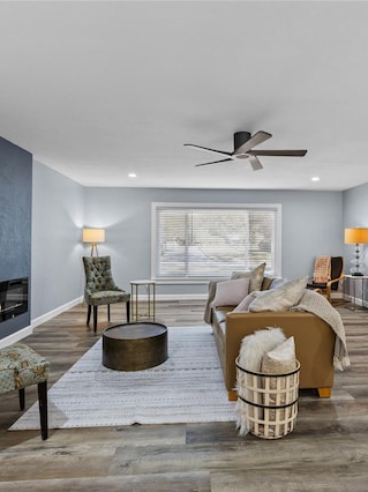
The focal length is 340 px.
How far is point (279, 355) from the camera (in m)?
2.236
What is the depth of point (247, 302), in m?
3.338
